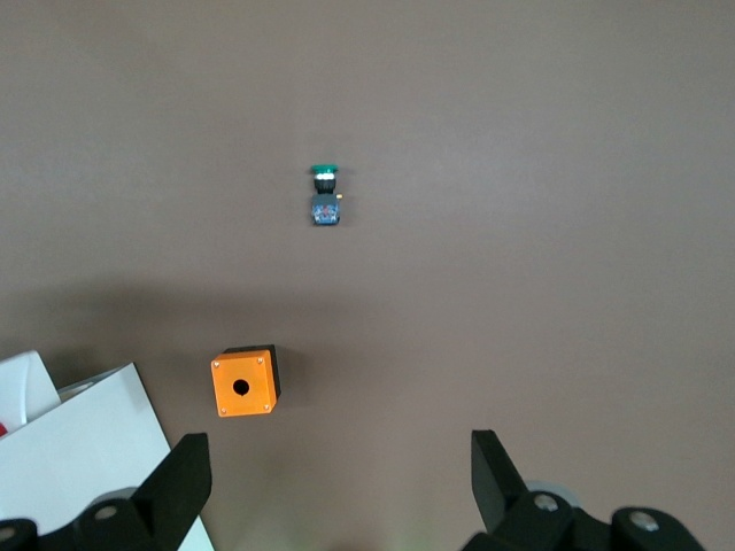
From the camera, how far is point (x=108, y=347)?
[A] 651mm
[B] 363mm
A
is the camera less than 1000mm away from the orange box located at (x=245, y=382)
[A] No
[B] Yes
B
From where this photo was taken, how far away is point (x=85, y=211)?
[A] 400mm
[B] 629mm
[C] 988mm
B
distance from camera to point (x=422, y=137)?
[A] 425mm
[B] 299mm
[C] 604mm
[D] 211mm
C
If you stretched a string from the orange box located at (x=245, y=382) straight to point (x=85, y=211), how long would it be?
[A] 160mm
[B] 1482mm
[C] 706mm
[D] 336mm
D
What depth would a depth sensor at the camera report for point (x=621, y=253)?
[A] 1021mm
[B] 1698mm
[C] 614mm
C
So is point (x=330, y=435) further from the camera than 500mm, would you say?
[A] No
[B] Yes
B
